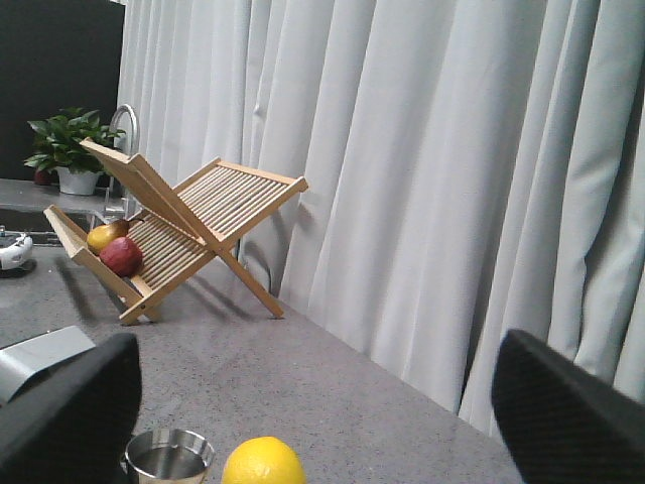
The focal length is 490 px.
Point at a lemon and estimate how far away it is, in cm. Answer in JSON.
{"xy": [263, 459], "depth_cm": 37.9}
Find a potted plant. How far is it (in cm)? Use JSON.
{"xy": [58, 151], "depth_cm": 193.3}
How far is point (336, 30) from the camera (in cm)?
92.6
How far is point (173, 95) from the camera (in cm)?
161.2
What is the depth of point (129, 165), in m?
0.798
